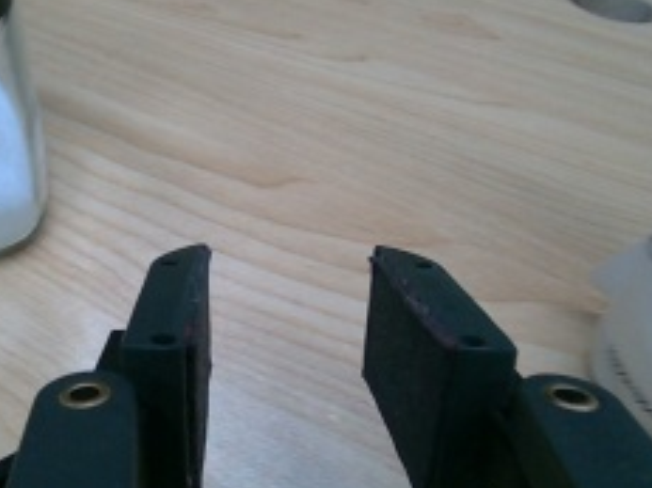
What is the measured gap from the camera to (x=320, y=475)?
136mm

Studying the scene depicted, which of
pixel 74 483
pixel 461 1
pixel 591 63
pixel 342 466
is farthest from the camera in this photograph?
pixel 461 1

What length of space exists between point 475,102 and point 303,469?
18.4cm

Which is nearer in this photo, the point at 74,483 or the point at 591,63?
the point at 74,483

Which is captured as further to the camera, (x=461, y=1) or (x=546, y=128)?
(x=461, y=1)

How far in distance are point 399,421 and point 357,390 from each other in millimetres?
64

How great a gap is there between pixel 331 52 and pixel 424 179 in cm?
9.2

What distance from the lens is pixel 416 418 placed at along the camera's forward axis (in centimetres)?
8.4

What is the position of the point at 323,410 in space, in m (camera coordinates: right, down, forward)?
(-0.001, 0.040, 0.148)

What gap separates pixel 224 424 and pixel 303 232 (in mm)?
72

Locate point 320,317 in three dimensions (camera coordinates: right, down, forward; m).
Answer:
(-0.002, 0.020, 0.169)

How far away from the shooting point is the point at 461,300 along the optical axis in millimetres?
88

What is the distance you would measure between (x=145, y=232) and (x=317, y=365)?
2.64 inches

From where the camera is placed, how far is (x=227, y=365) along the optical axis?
0.498 feet

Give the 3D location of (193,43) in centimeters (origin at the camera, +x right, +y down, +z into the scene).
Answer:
(-5.9, -8.8, 27.0)

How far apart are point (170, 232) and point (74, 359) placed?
0.052 metres

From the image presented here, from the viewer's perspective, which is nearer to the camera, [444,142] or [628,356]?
[628,356]

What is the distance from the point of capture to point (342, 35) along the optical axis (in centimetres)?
29.6

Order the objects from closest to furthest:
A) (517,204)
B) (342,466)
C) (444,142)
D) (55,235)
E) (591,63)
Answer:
1. (342,466)
2. (55,235)
3. (517,204)
4. (444,142)
5. (591,63)

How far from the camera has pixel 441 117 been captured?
256 mm

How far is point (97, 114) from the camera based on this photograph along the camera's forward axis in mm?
221

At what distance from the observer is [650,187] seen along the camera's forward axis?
0.242m

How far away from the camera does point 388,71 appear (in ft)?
0.907
